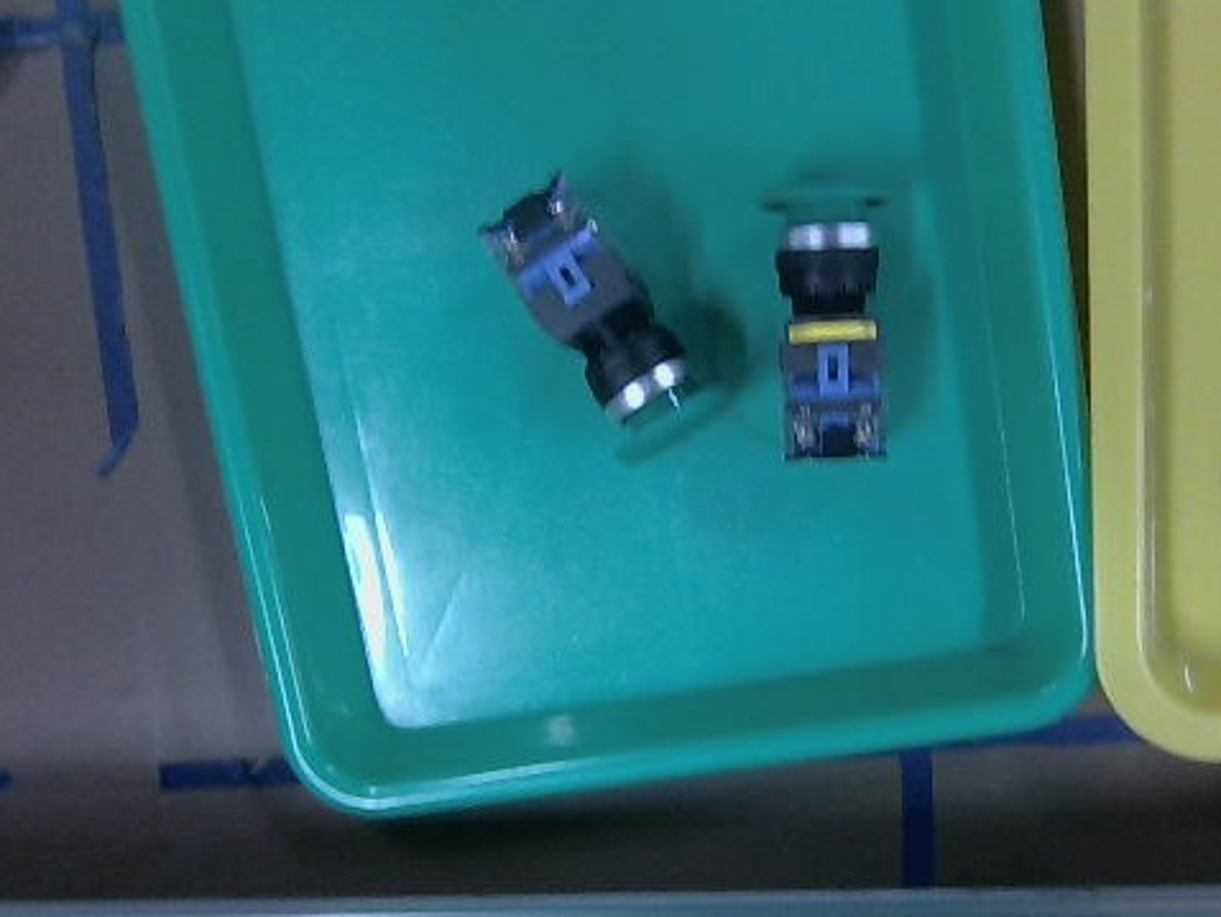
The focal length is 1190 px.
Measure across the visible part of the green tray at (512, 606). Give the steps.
Real size ~ 24.7 cm
Opposite edges: (203, 381), (1065, 279)
Size in the image = sqrt((1065 - 203)**2 + (381 - 279)**2) = 868 px
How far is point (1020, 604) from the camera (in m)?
0.368
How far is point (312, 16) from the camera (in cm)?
35.2
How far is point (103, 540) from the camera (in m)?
0.382
